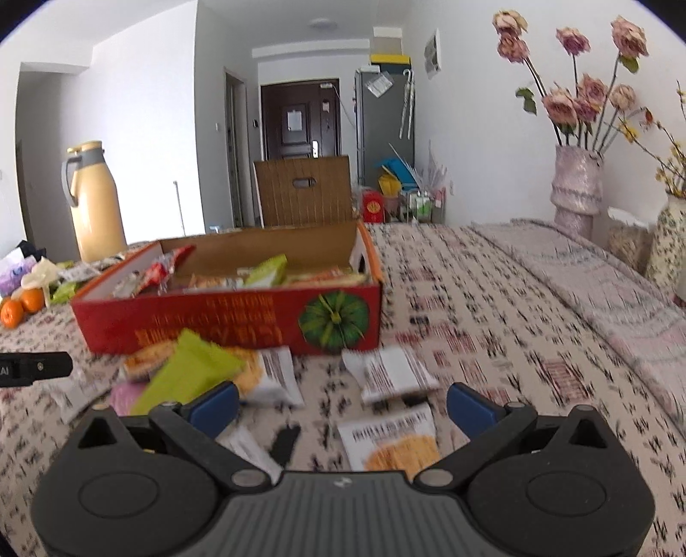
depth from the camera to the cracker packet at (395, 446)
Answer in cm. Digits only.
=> 17.4
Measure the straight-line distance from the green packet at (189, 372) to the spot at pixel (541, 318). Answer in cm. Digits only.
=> 35.9
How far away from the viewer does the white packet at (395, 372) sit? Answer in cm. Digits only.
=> 23.0
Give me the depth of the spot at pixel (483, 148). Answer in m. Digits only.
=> 1.271
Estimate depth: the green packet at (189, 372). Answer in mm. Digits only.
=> 190
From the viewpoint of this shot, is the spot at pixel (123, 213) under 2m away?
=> no
